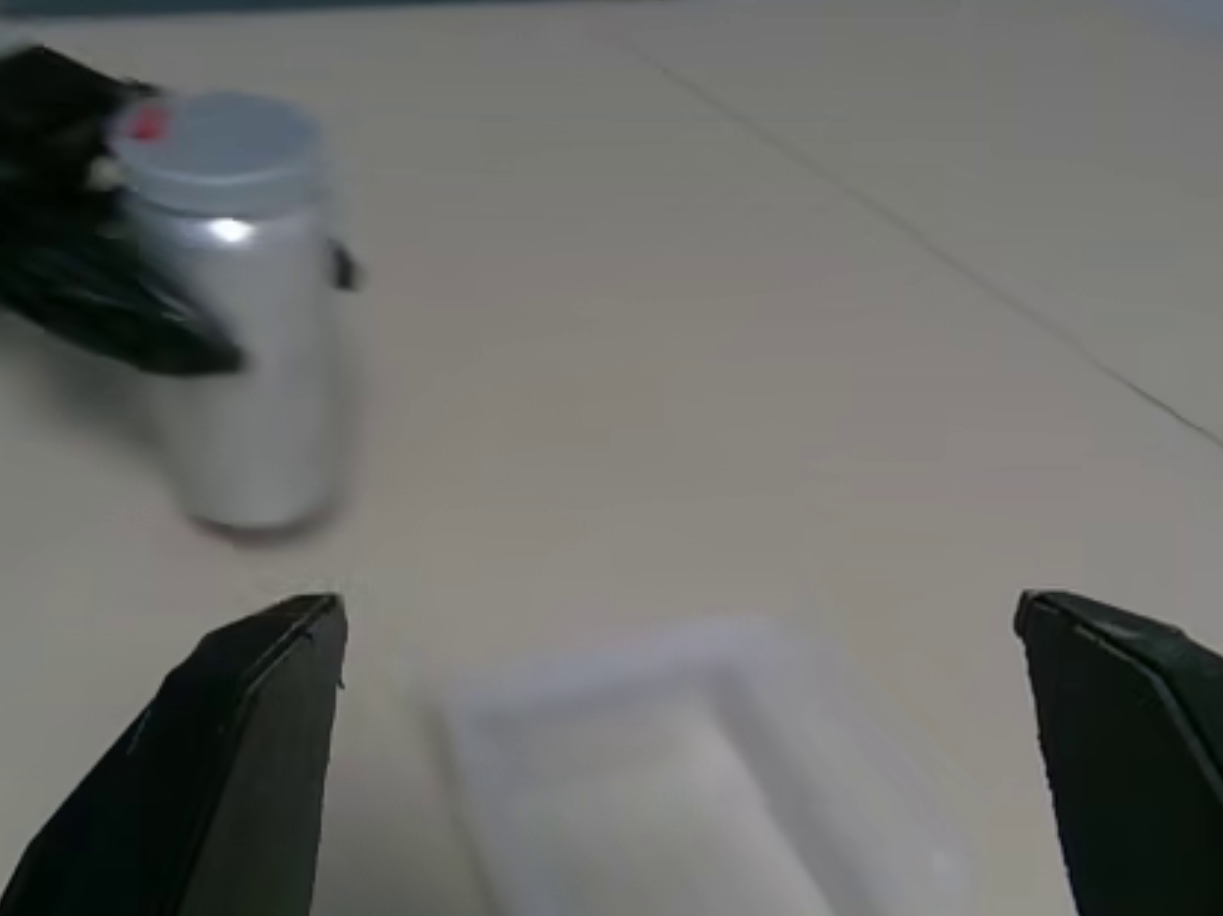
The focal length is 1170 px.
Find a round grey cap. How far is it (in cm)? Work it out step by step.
Pixel: (213, 154)
Opposite edges: (116, 154), (319, 154)
Size in the image = 319 - 116 = 203 px
Physical size ≈ 5.0 cm
Depth = focal length × physical size / size in the image = 1170 × 5.0 / 203 = 28.8 cm
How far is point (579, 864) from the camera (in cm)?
29.5
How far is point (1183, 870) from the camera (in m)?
0.09
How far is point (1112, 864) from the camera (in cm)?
9.9
